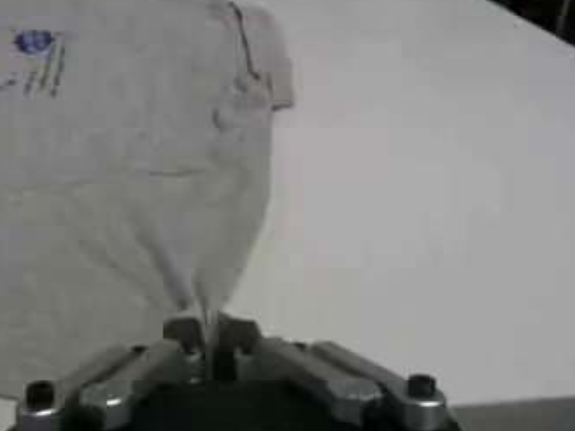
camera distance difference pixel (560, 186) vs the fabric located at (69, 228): 88 mm
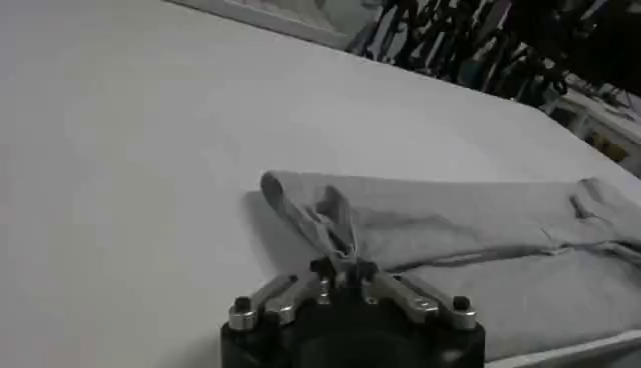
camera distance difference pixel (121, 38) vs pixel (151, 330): 235 mm
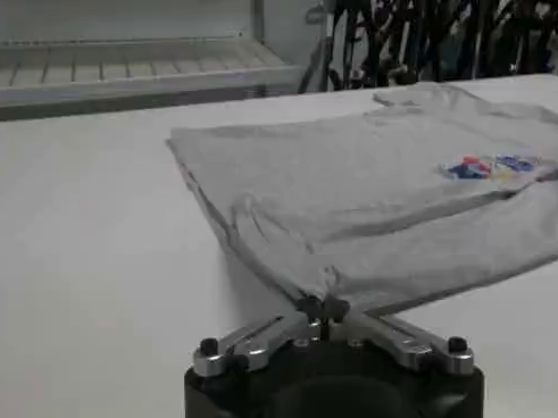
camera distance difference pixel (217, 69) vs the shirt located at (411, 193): 599 mm
